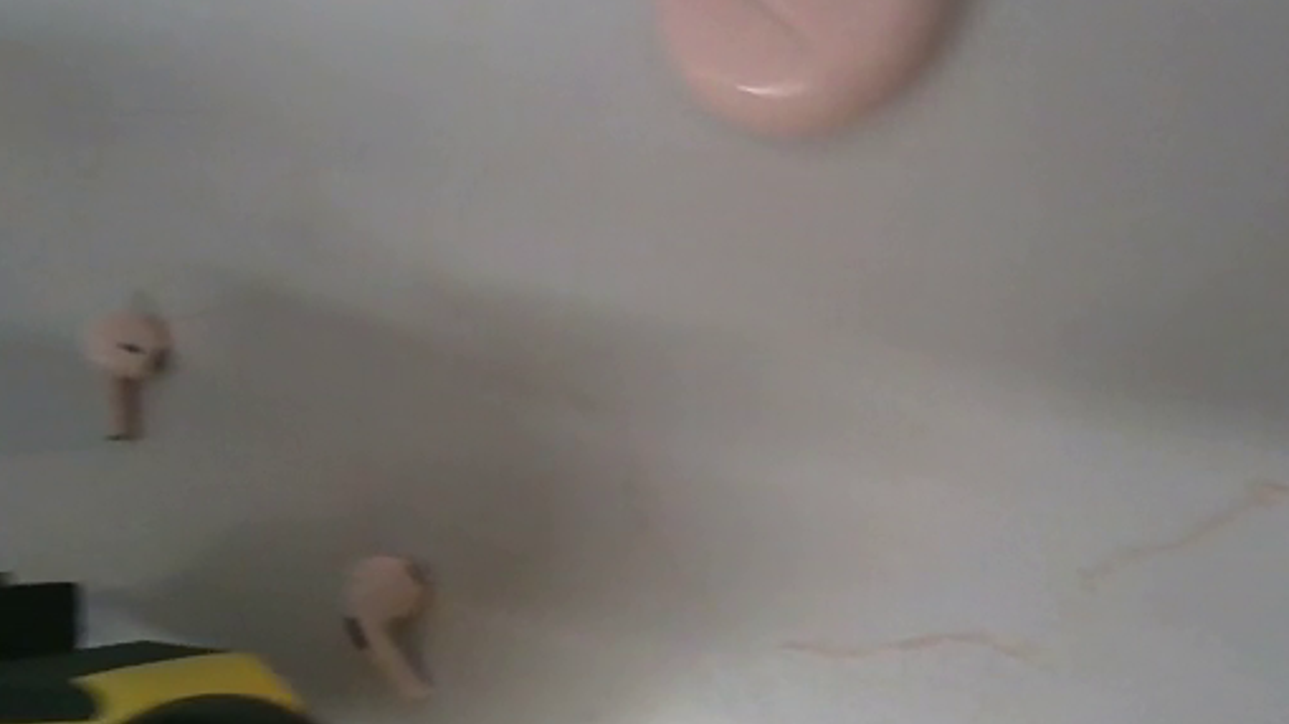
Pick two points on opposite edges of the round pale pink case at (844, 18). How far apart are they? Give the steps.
Physical span ≈ 4.5 cm
Endpoints: (662, 18), (943, 18)
Span in the image = 943 - 662 = 281 px
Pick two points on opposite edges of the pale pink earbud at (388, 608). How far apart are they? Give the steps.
Physical span ≈ 2.8 cm
Endpoints: (388, 555), (388, 682)
Span in the image = 682 - 555 = 127 px
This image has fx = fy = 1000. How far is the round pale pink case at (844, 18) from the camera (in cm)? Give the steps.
Distance from the camera = focal length · physical span / span in the image = 1000 · 4.5 / 281 = 16.0 cm
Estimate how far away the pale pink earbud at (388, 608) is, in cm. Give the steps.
Distance from the camera = focal length · physical span / span in the image = 1000 · 2.8 / 127 = 22.0 cm
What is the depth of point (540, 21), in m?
0.19
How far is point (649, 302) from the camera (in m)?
0.19
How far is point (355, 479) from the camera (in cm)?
22.3
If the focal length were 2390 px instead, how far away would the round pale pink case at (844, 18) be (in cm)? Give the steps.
Distance from the camera = focal length · physical span / span in the image = 2390 · 4.5 / 281 = 38.3 cm
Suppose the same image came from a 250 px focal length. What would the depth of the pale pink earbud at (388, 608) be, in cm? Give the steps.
Distance from the camera = focal length · physical span / span in the image = 250 · 2.8 / 127 = 5.5 cm
